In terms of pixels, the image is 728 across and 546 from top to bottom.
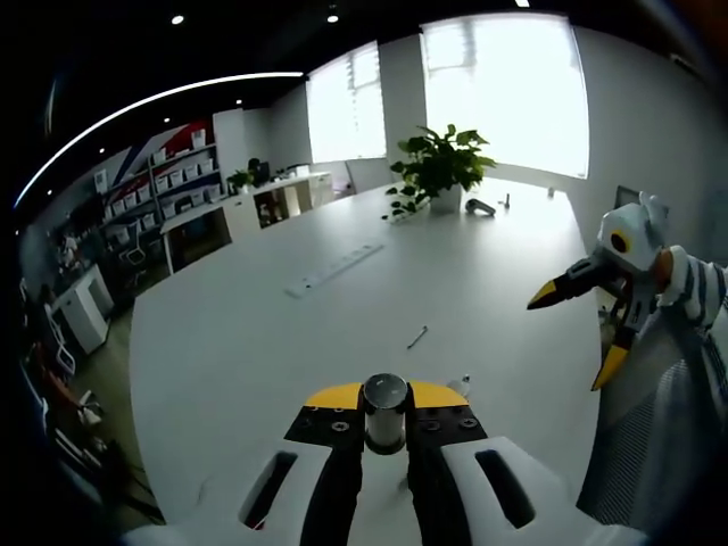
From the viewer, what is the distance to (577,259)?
20.92 inches

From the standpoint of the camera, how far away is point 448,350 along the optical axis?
1.094 feet

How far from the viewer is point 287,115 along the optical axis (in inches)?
149.26

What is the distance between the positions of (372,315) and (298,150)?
185.03 inches

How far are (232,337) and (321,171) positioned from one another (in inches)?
164.40

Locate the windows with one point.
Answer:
[499, 91]

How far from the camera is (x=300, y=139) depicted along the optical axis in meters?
3.870

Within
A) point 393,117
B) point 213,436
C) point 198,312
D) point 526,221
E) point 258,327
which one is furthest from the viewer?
point 393,117

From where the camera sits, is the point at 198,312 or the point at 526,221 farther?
the point at 526,221

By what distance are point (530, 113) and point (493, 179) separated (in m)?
0.951

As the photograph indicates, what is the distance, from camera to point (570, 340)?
0.997 feet

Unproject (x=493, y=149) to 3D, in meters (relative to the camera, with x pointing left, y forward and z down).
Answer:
(-1.172, 2.087, -1.357)

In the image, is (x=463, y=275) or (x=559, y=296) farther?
(x=463, y=275)

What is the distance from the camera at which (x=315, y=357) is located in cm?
34.2

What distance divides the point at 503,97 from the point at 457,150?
1.867 m

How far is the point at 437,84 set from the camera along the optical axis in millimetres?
2048

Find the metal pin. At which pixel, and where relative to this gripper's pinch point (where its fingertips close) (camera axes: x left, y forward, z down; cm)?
(385, 411), offset (0.2, -2.5, -0.3)

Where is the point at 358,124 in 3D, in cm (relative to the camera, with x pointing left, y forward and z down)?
(33.2, 302.6, -226.3)

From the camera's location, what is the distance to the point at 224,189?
3960mm
